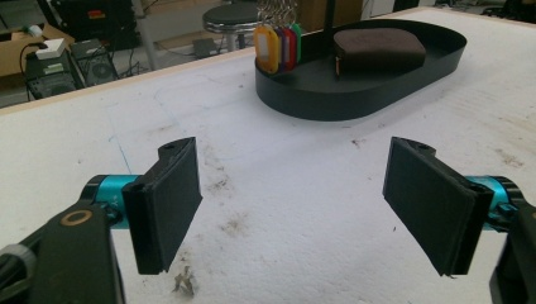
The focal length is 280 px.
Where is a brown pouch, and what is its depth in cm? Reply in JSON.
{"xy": [381, 50], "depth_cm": 33.1}
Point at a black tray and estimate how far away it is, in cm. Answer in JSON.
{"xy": [304, 93], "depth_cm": 24.9}
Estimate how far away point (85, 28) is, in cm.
211.6
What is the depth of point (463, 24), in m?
0.500
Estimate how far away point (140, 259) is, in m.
0.073
